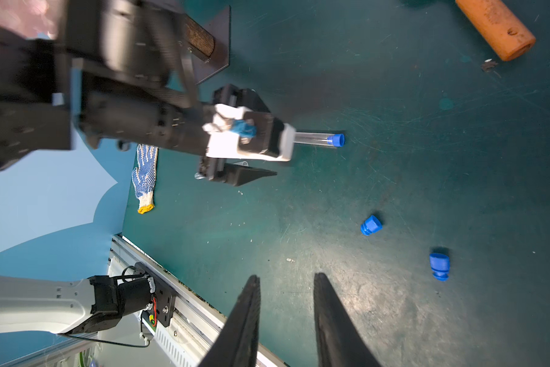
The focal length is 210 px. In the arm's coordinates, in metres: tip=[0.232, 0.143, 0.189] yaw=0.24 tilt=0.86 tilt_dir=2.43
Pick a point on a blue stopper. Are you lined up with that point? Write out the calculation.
Blue stopper: pixel (439, 260)
Going straight down, the gripper lands at: (369, 246)
Error right in the image: about 0.064 m
Error up in the image: about -0.007 m
Image right, in the arm's axes = (cos(yaw), sin(yaw)) = (cos(0.24), sin(0.24)) = (0.971, 0.238)
Image up, in the arm's axes = (-sin(yaw), cos(yaw)) = (-0.238, 0.971)
Move = error right * image right + error up * image up = 0.064 * (0.971, 0.238) + (-0.007) * (-0.238, 0.971) = (0.064, 0.008) m
Target = tip + move = (0.232, 0.143) + (0.064, 0.008) = (0.296, 0.151) m
Length of the move = sqrt(0.064^2 + 0.008^2) = 0.064 m
Lined up (within 0.02 m)? 0.064 >= 0.02, so no
